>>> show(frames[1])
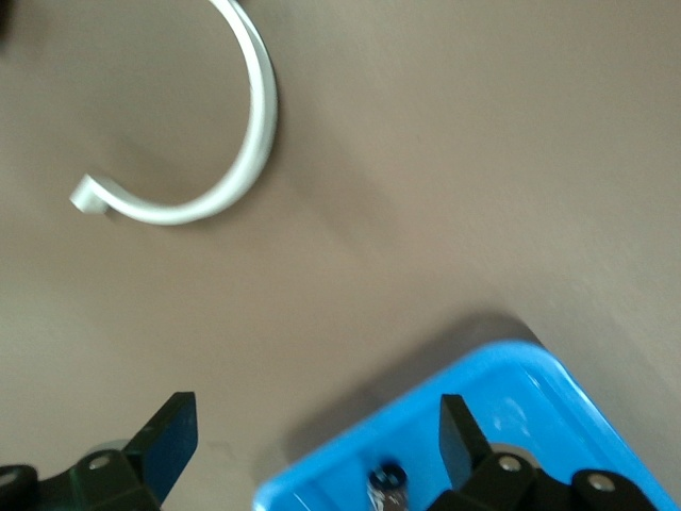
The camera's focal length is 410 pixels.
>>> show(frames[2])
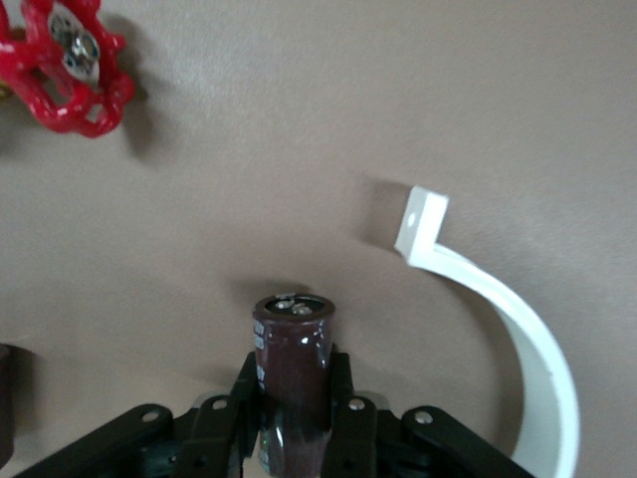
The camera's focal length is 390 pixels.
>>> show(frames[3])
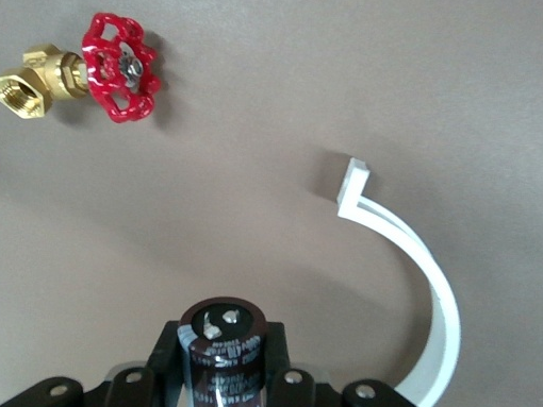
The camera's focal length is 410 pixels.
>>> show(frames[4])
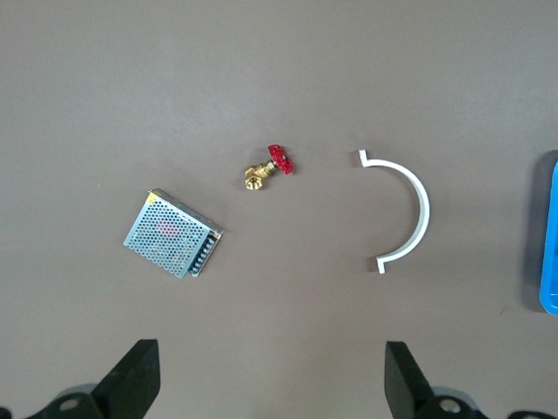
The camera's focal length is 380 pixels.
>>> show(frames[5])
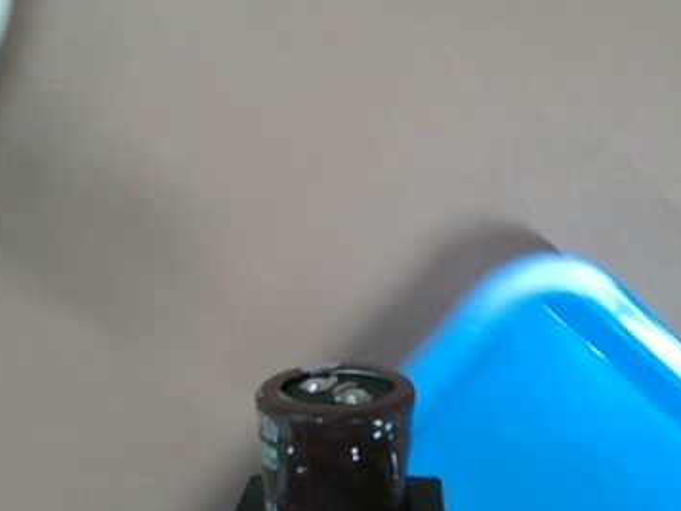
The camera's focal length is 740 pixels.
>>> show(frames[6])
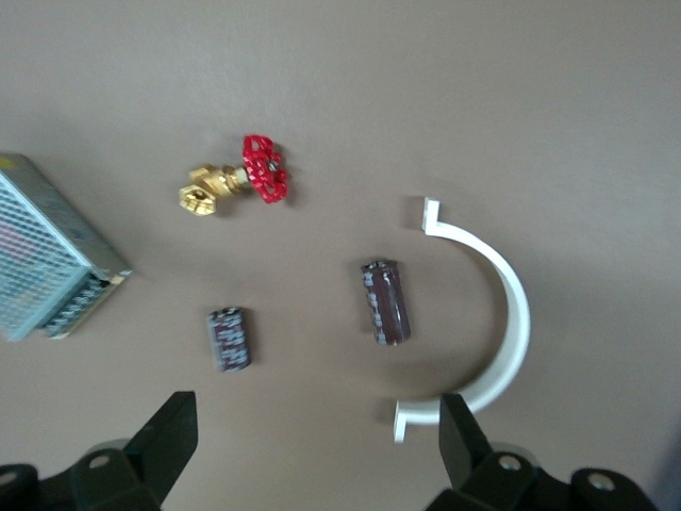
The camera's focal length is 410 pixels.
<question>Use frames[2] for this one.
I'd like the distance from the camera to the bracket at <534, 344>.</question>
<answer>about 138 mm</answer>
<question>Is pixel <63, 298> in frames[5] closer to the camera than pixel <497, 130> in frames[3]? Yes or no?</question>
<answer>no</answer>
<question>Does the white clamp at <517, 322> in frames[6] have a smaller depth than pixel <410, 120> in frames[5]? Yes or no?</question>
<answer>no</answer>
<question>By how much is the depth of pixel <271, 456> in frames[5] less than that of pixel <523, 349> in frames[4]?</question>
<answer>497 mm</answer>
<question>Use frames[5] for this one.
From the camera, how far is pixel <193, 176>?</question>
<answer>about 275 mm</answer>
